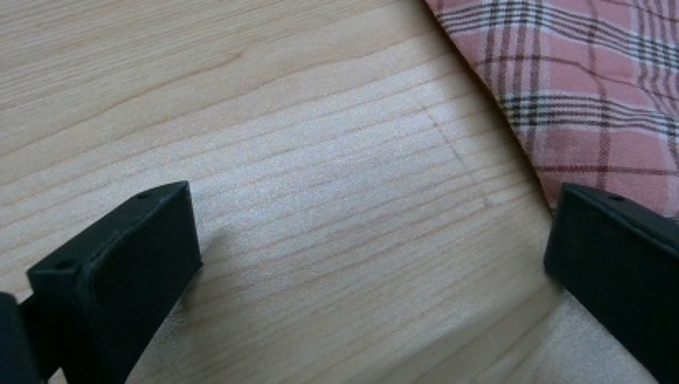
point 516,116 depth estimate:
11.7 cm
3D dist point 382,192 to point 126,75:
10.1 cm
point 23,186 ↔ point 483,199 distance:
14.7 cm
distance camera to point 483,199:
11.6 cm
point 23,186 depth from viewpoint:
11.4 cm
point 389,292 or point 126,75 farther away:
Point 126,75
